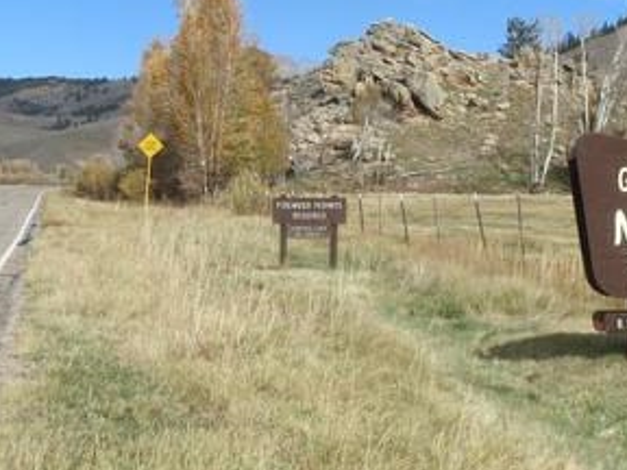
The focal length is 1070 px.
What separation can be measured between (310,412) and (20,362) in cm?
298

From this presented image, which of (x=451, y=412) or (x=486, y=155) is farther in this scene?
(x=486, y=155)

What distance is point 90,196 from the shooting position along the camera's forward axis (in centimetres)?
6436

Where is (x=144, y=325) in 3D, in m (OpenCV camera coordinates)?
(-1.64, 0.89, 10.62)

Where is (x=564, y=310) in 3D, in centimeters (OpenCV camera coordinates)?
(363, 108, 1513)

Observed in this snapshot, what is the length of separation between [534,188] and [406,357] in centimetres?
5842

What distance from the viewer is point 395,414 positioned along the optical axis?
725cm

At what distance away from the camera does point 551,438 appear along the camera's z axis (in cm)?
802

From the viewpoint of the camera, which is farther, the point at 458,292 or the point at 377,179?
the point at 377,179

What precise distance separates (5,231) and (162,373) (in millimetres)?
21973

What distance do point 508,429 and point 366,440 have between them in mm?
1728

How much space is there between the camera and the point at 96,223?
3076cm

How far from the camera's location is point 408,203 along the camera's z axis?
171 ft

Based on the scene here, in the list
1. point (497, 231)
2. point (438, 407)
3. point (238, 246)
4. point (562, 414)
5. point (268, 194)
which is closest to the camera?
point (438, 407)

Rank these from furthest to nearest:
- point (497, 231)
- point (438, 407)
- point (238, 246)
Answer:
point (497, 231) > point (238, 246) > point (438, 407)

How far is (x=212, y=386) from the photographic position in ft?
25.4

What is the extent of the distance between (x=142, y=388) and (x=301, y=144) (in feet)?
227

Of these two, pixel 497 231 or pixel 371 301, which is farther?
pixel 497 231

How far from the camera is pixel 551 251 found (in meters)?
21.8

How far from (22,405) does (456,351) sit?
6.48 meters

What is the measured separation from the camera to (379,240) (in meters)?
26.5

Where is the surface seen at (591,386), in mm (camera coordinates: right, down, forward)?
(2733, 1489, 10276)

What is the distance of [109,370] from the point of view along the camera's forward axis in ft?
27.8
